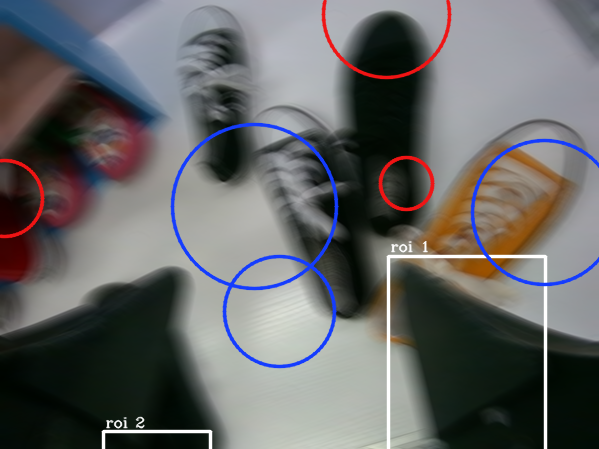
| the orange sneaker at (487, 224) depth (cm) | 30.2 |
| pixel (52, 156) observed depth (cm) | 53.0 |
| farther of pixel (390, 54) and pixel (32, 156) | pixel (32, 156) |
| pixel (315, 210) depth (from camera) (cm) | 33.8 |
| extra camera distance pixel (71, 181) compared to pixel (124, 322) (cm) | 42.1 |
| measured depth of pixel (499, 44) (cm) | 39.1 |
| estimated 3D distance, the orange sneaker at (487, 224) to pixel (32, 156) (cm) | 61.2 |
